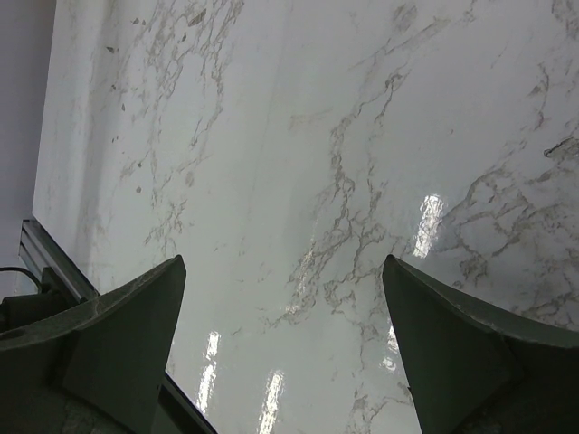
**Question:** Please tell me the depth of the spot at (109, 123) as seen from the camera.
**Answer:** About 41.3 cm.

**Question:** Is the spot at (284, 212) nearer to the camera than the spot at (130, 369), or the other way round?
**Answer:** The spot at (130, 369).

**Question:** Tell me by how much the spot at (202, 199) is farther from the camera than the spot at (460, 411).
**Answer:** About 19.2 cm.

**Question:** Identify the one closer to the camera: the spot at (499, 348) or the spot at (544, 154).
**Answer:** The spot at (499, 348).

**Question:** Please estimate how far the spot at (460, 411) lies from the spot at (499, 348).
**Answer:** About 2.7 cm.

